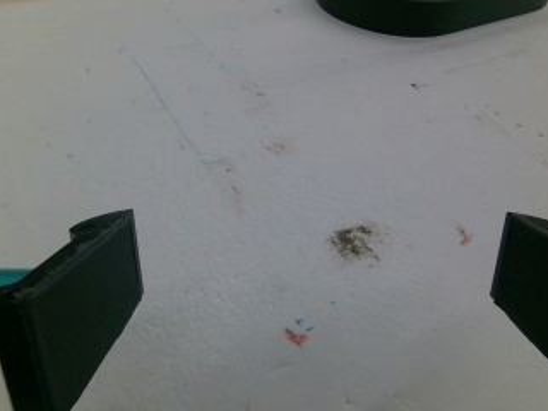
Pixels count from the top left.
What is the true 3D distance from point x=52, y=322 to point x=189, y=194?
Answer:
Around 13.2 centimetres, point to point.
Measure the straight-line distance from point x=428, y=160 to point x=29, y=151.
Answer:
The distance is about 22.4 centimetres.
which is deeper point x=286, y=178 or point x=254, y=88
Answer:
Point x=254, y=88 is further.
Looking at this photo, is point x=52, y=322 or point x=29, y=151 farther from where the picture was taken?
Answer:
Point x=29, y=151 lies farther out.
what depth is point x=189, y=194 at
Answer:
It's roughly 18.8 centimetres from the lens.
